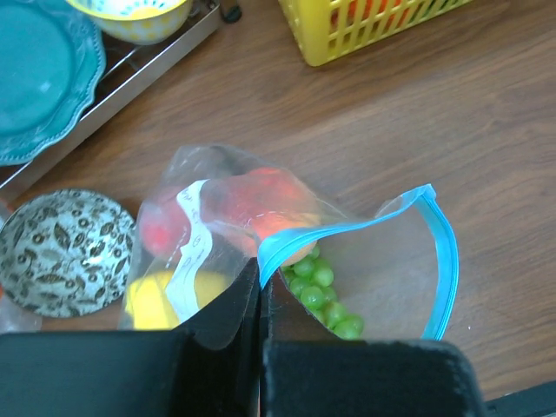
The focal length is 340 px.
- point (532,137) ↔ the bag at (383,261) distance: 20 cm
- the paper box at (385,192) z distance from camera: not found
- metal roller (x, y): can't see any metal roller
